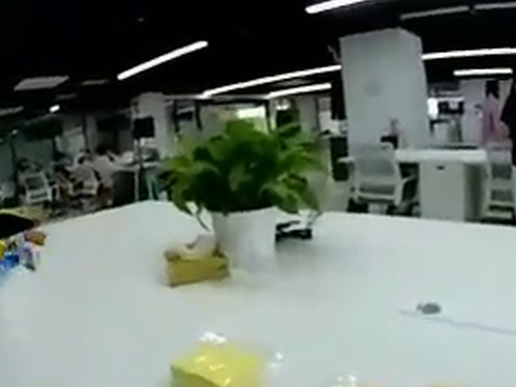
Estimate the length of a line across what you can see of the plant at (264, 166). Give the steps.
Physical size ≈ 34.9 cm
Opposite edges: (165, 170), (320, 164)
Apparent size = sqrt((320 - 165)^2 + (170 - 164)^2) = 155 px
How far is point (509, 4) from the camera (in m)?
3.704
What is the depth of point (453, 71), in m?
5.241
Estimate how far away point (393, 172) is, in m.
3.311
